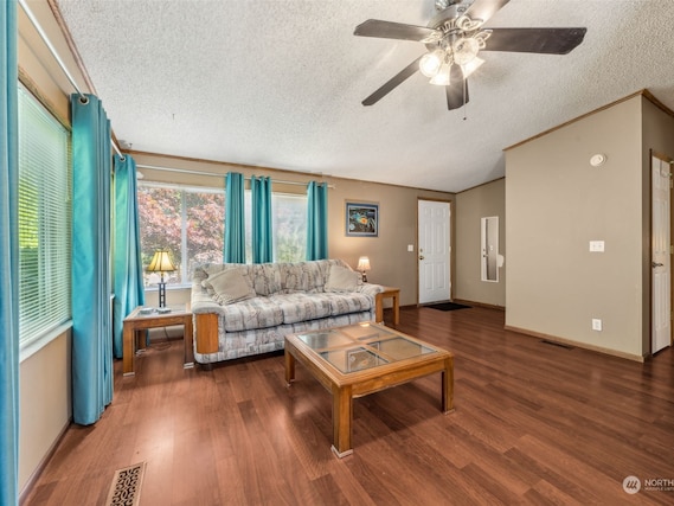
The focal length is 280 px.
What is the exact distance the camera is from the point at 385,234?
5062 mm

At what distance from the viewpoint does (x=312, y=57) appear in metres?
2.09

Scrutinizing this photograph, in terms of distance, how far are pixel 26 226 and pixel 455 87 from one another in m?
2.64

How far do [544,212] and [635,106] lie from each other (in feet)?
3.95

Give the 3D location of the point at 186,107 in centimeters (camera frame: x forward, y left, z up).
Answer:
(251, 136, 131)

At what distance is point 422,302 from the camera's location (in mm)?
5390

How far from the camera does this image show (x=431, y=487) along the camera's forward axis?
131cm

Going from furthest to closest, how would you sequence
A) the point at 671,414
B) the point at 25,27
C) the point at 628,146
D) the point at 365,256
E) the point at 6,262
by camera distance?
the point at 365,256
the point at 628,146
the point at 671,414
the point at 25,27
the point at 6,262

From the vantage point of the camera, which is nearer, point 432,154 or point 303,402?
point 303,402

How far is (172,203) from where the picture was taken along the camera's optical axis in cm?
354

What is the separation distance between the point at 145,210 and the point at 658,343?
5.81m

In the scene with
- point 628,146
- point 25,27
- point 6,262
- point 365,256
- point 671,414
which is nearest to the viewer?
point 6,262

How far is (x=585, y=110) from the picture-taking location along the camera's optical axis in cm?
297

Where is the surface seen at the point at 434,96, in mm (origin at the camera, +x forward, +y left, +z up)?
(2706, -917, 1486)

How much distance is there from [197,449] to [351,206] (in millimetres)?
3818

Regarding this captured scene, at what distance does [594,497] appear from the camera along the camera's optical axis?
1.27 meters

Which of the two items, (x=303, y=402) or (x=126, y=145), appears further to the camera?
(x=126, y=145)

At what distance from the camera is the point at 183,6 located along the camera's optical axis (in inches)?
64.4

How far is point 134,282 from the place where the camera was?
9.84ft

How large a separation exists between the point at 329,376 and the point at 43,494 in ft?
4.56

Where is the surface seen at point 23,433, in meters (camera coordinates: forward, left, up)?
(1.22, 1.40, -0.80)

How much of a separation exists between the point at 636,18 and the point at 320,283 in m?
3.60

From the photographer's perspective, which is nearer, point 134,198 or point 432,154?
point 134,198
